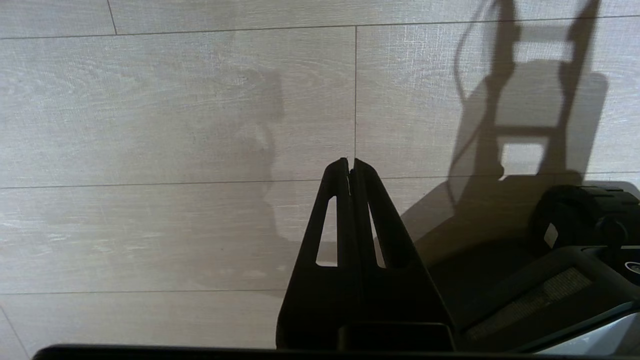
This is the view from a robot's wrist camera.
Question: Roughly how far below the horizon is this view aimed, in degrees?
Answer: 67

